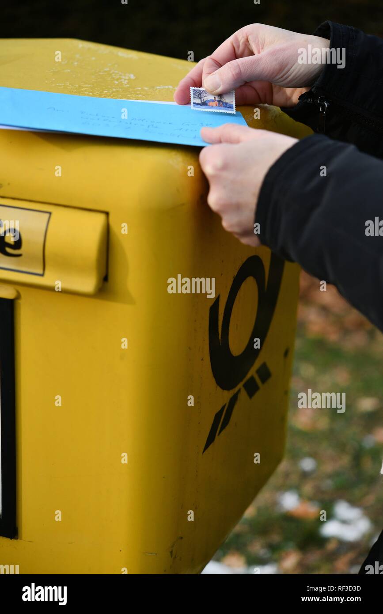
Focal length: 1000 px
- Which is farther away in this picture, the spot at <289, 229> or the spot at <144, 415>?
- The spot at <144, 415>
- What's the depth of the postage stamp at <212, 100> in this frame? A rough figure will do.
- ~78 cm
- Let me know the depth of the spot at <115, 412>. A rough figure will do.
- ~74 cm
- how about the spot at <259, 179>, is it farther than 28 cm from the camera
True or false?
- True
- Using depth, how far is the spot at <115, 412> from the postage stamp at <212, 100>? A rough figure will do.
- ~25 cm
- In the actual world, the spot at <144, 415> is how far from the spot at <289, 229>? A rough figure will do.
- ~19 cm
